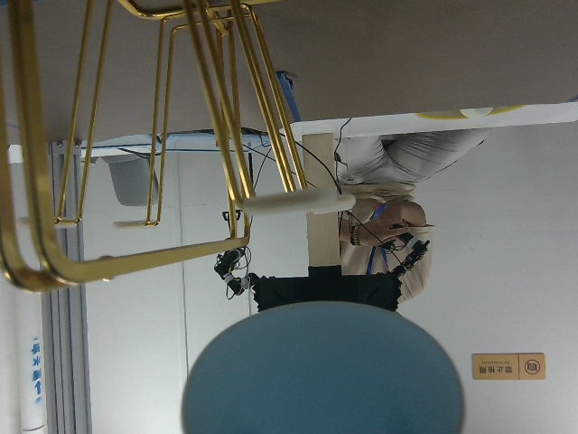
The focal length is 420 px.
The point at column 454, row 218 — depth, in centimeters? 243.7 cm
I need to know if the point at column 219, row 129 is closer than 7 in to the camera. yep
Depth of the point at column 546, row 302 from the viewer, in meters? 2.368 m
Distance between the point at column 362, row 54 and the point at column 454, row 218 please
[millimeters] 2222 mm
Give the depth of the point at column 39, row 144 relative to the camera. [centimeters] 10.3 cm
